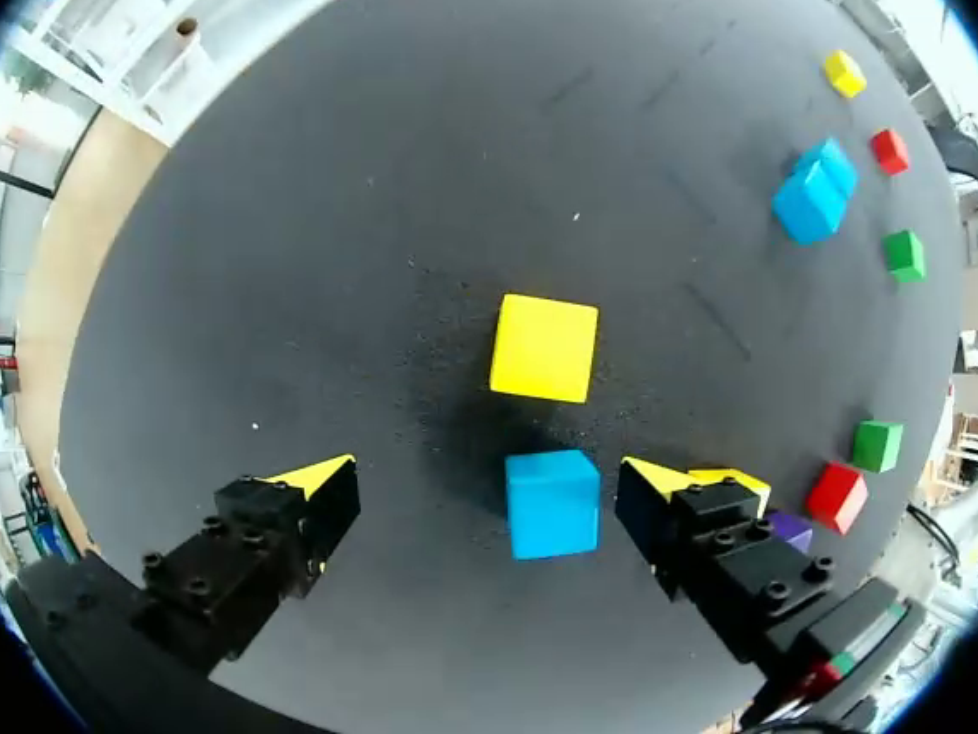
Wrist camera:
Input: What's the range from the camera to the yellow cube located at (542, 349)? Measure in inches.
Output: 4.3 inches
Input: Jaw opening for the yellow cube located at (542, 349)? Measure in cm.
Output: 3.1 centimetres
